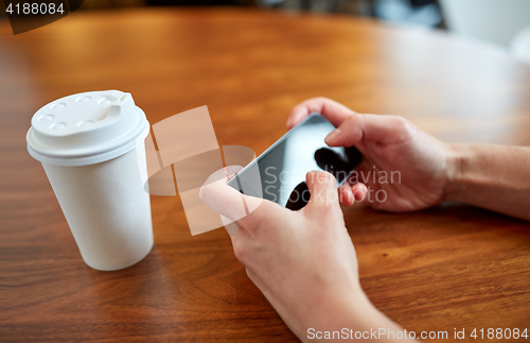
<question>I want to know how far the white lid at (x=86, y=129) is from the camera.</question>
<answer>Around 0.311m.</answer>
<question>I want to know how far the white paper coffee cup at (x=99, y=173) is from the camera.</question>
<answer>Around 0.329m.</answer>
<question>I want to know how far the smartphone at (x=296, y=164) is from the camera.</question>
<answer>Around 0.418m.</answer>
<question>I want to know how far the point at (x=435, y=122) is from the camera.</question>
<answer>Around 0.573m.</answer>
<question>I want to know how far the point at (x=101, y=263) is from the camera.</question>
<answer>Around 0.379m.</answer>
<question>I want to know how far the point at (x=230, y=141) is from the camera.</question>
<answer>Around 0.534m.</answer>
